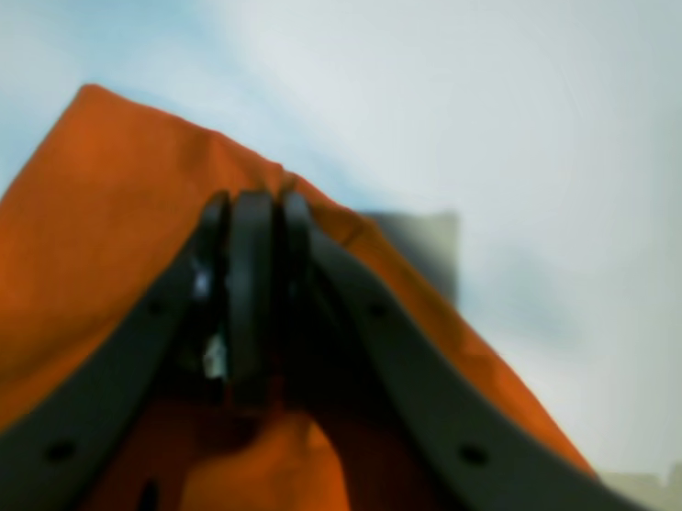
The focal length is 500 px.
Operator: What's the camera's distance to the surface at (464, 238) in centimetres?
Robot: ~13.0cm
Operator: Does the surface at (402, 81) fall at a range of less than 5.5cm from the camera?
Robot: no
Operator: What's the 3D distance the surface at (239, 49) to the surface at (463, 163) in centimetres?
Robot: ~6.0cm
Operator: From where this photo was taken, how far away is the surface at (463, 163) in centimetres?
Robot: ~12.9cm
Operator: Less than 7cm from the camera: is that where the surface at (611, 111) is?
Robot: no
